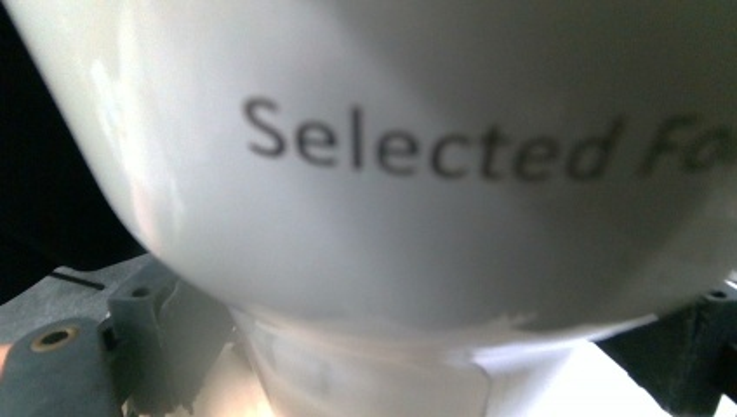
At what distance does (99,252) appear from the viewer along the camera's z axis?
53.22 inches

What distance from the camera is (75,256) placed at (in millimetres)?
1315

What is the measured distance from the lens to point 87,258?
1342 mm

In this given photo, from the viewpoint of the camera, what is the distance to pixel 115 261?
1.402 metres

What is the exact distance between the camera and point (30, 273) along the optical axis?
1.299 meters

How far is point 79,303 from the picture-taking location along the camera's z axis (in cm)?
144.5

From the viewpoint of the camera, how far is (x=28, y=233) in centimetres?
119.1

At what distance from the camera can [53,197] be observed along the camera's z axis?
3.810 feet

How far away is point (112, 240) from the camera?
4.415 feet
